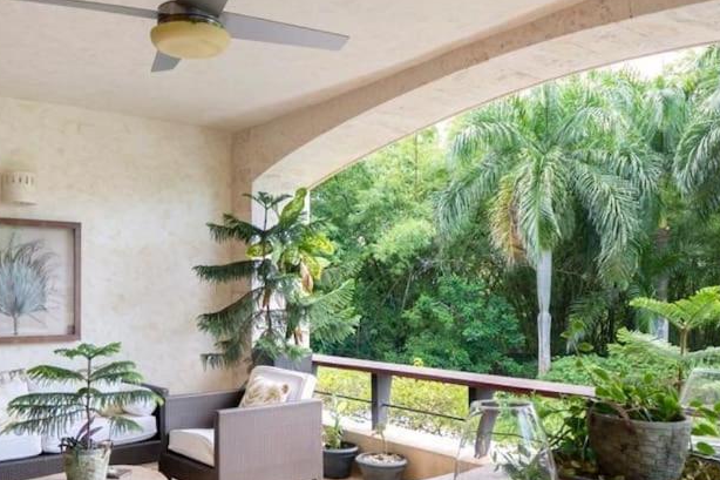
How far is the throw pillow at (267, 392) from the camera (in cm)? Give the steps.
Edges: (243, 395), (289, 390)
Real span ≈ 30.3 cm
Span in pixels = √((289 - 243)² + (395 - 390)²) = 46 px
Focal length ≈ 680 px
Distance = focal length · real span / span in pixels = 680 · 30.3 / 46 = 447.9 cm
